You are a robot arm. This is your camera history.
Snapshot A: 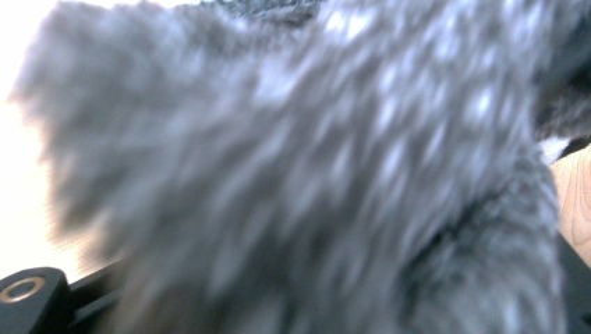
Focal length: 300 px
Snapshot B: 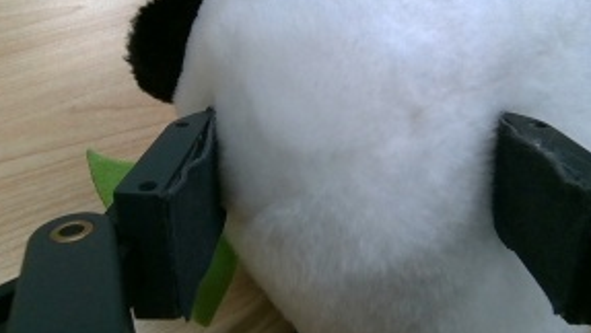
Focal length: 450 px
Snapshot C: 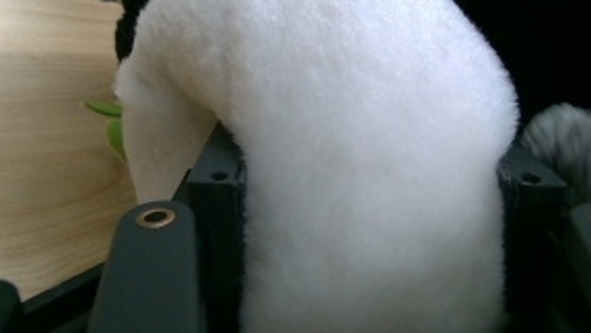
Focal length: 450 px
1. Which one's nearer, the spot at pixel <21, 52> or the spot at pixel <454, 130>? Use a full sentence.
Of the spot at pixel <21, 52> and the spot at pixel <454, 130>, nearest the camera position is the spot at pixel <454, 130>.
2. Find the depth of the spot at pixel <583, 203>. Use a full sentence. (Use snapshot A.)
The camera is separated from the spot at pixel <583, 203> by 22.0 cm.
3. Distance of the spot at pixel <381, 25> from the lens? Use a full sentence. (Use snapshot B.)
Along the camera's viewing axis, the spot at pixel <381, 25> is 10.1 cm out.
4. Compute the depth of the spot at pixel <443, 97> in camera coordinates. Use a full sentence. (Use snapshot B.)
Along the camera's viewing axis, the spot at pixel <443, 97> is 10.1 cm out.
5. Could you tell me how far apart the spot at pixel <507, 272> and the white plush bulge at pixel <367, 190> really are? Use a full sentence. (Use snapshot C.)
The spot at pixel <507, 272> and the white plush bulge at pixel <367, 190> sit about 2.9 cm from each other.
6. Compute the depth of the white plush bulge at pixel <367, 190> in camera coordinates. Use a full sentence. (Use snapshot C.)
The depth of the white plush bulge at pixel <367, 190> is 7.5 cm.
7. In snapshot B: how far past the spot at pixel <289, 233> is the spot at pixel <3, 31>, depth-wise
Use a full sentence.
Seen from the camera, the spot at pixel <3, 31> lies further off than the spot at pixel <289, 233> by about 7.8 cm.
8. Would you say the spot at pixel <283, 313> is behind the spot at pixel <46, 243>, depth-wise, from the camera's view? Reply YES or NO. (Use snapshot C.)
NO
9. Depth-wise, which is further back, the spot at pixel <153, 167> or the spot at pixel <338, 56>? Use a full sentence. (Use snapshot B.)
Between the spot at pixel <338, 56> and the spot at pixel <153, 167>, the one that lies farther from the camera is the spot at pixel <338, 56>.
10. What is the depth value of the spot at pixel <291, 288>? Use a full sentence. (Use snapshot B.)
The distance between the lens and the spot at pixel <291, 288> is 11.2 cm.
